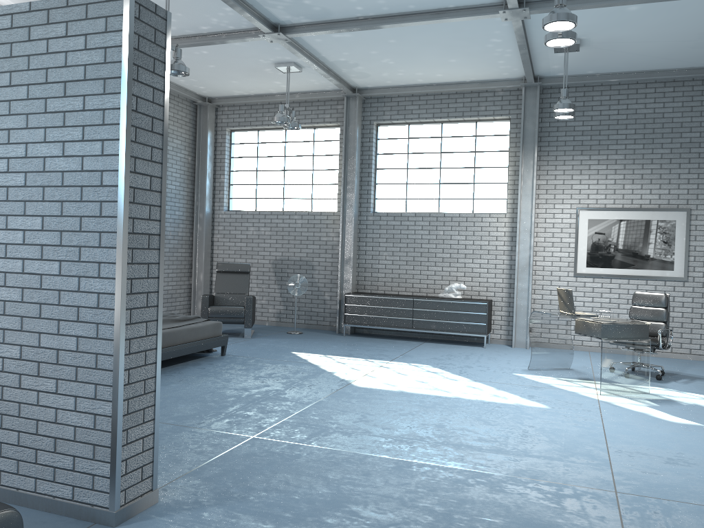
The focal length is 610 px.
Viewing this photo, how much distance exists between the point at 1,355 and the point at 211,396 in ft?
8.23

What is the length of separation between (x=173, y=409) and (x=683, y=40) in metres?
7.05

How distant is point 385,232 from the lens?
32.8 ft

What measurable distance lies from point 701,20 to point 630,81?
1932 millimetres

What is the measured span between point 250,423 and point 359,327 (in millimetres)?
5605

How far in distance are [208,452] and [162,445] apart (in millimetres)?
345

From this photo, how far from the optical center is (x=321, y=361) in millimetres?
7375

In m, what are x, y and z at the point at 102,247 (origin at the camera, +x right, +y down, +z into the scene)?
(-1.17, -0.08, 2.87)

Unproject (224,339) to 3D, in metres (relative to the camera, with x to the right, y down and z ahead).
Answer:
(-1.56, 0.93, 7.44)

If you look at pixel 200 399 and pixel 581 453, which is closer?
pixel 581 453

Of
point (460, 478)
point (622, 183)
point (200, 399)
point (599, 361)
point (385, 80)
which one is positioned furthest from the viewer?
point (385, 80)

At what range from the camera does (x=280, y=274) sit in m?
10.7

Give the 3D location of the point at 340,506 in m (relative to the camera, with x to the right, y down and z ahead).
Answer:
(-0.06, 1.26, 3.16)

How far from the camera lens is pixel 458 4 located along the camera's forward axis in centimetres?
648

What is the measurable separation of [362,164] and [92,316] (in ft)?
25.0

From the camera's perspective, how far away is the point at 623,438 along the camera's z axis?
4.56 meters

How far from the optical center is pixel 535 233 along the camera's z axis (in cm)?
920

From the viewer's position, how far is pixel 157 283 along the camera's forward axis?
3.08 m

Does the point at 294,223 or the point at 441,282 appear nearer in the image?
the point at 441,282

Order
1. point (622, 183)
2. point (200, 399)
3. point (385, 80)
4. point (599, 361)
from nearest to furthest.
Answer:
point (200, 399)
point (599, 361)
point (622, 183)
point (385, 80)

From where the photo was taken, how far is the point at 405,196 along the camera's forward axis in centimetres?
1006

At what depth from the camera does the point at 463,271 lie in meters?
9.58

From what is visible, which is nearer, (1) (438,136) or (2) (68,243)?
(2) (68,243)
